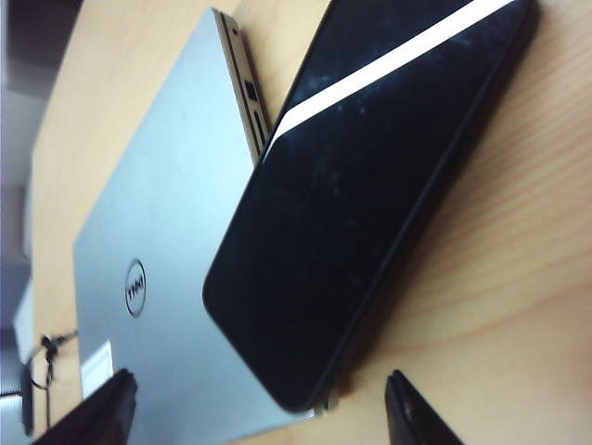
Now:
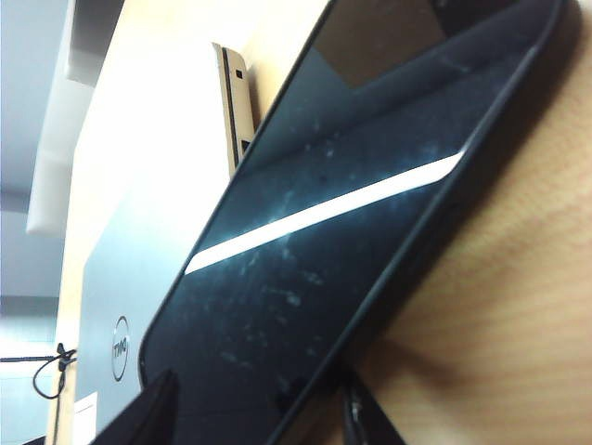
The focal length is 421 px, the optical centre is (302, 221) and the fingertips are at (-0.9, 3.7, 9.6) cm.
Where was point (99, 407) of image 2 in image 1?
[115, 351]
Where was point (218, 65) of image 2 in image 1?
[218, 26]
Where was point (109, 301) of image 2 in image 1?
[112, 257]
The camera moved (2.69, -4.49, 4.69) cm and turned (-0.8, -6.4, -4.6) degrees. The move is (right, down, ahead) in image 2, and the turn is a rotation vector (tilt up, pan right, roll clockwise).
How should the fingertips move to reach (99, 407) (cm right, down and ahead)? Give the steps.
In image 1: (115, 351)
Lens distortion: small
Without the rotation = (115, 351) rotated by (0.8, 6.4, 4.6) degrees = (160, 326)
Disparity in y = 326 - 407 = -81 px
Pixels from centre = 326 - 221 = 105 px
Depth = (focal length * move down - pixels from centre * move ahead) / disparity = (421 * (-4.49) - 105 * 4.69) / (-81) = (-1890.29 - 492.45) / (-81) = -2382.74 / (-81) = 29.4 cm
Right of the camera ~ -14.0 cm
Down from the camera ~ 12.9 cm
Offset = (right, down, depth) - fingertips = (-14.0, 12.9, 29.4) - (-0.9, 3.7, 9.6) = (-13.1, 9.2, 19.8) cm
Between the fingers? no
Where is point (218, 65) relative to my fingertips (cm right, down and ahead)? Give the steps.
In image 1: (218, 26)
Lens distortion: small
Without the rotation = (218, 26) rotated by (0.8, 6.4, 4.6) degrees = (282, 17)
Disparity in x = 282 - 218 = 64 px
Pixels from centre = 282 - 302 = -20 px
Depth = (focal length * move right - pixels from centre * move ahead) / disparity = (421 * 2.69 - (-20) * 4.69) / 64 = (1132.49 - (-93.8)) / 64 = 1226.29 / 64 = 19.2 cm
Right of the camera = (x - centre x) * depth / focal length = (218 - 302) * 19.2 / 421 = -3.8 cm
Down from the camera = (y - centre y) * depth / focal length = (65 - 221) * 19.2 / 421 = -7.1 cm
Offset = (right, down, depth) - fingertips = (-3.8, -7.1, 19.2) - (-0.9, 3.7, 9.6) = (-2.9, -10.8, 9.6) cm
Between the fingers? no
